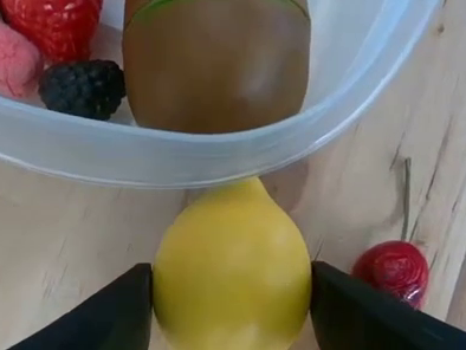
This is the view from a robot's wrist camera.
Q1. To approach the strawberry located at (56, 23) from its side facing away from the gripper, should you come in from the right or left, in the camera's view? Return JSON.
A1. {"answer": "left"}

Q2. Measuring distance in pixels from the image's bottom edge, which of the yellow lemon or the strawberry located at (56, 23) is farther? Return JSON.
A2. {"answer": "the strawberry"}

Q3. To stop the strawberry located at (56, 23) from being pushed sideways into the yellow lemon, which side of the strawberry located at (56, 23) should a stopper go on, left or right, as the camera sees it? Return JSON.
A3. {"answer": "right"}

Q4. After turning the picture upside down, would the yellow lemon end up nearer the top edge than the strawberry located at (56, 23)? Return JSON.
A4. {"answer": "yes"}

